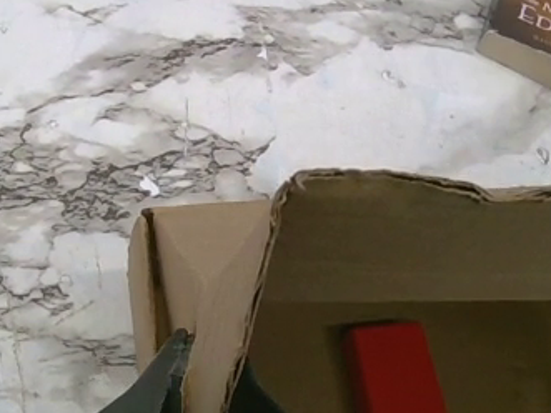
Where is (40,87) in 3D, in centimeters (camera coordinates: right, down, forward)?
(-9.5, -4.8, 26.4)

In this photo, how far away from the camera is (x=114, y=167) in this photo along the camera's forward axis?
0.257 metres

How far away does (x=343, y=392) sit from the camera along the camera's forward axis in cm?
23.9

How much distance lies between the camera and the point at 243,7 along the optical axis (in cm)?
31.0

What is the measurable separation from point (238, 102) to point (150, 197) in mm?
61

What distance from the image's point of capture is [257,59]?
0.298m

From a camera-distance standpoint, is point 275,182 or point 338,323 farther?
point 275,182

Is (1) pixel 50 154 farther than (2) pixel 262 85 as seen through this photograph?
No

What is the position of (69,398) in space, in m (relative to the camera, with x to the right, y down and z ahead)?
(-0.070, 0.065, 0.214)

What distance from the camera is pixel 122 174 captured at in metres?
0.256

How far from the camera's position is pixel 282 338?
0.787 ft

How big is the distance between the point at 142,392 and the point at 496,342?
0.199 m

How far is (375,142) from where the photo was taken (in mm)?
294

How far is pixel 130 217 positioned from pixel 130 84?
0.201 ft

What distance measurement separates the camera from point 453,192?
0.384 ft

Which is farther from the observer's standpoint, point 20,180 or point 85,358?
point 20,180

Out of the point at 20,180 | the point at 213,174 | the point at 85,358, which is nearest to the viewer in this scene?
the point at 85,358

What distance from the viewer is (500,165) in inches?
12.04

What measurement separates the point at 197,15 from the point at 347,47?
0.233ft

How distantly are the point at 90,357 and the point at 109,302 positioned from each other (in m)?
0.021

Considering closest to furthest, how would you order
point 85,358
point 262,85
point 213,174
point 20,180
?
point 85,358, point 20,180, point 213,174, point 262,85

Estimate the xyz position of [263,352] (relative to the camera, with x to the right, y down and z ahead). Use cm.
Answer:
(-0.4, 5.4, 23.7)

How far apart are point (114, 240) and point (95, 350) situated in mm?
43
